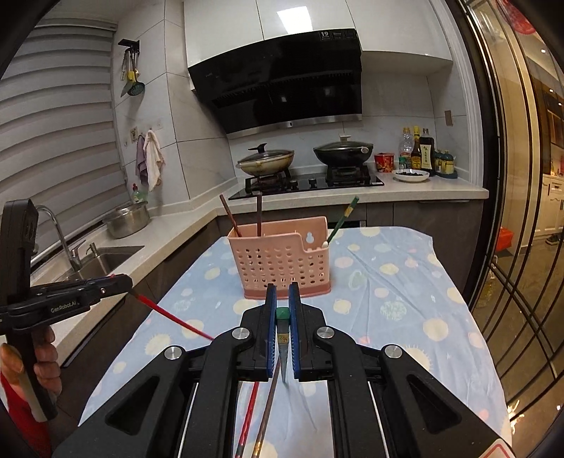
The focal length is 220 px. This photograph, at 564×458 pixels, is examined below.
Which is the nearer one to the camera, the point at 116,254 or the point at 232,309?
the point at 232,309

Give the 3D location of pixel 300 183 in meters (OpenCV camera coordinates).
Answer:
(0.090, -0.279, 1.121)

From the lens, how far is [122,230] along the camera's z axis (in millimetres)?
853

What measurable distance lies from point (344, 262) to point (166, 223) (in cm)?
81.3

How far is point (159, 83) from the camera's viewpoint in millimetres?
771

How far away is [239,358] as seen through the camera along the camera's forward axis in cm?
6.7

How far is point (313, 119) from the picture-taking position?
120.8cm

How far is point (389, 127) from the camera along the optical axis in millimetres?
1172

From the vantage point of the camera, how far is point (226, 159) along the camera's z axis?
1406 millimetres

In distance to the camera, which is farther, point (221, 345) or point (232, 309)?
point (232, 309)

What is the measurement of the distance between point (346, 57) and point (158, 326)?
1.264 m

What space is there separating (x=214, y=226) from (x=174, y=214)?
0.251m

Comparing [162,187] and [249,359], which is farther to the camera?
[162,187]

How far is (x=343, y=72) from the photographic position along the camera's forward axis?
83.5cm

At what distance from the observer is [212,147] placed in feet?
4.016

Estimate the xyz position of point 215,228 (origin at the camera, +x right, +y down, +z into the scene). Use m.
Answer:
(-0.324, -0.041, 1.012)

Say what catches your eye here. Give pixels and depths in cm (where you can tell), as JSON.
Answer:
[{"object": "green chopstick", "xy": [282, 313]}, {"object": "sink", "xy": [105, 257], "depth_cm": 75.1}, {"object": "pink perforated utensil holder", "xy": [280, 260], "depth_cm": 41.1}, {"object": "red stick", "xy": [173, 317]}]

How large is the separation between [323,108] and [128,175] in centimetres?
124.6
